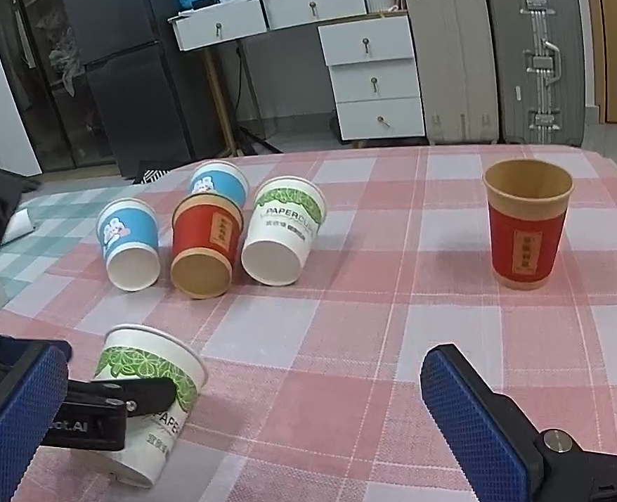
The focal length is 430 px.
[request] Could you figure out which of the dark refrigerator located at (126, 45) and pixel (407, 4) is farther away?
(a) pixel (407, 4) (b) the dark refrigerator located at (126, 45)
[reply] b
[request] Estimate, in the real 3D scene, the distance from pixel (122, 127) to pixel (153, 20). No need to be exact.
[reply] 2ft
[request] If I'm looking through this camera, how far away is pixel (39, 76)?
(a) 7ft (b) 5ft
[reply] a
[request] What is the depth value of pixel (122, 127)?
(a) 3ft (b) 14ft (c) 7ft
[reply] c
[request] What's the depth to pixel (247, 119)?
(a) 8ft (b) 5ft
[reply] a
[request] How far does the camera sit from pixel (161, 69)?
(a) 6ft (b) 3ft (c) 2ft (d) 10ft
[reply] a
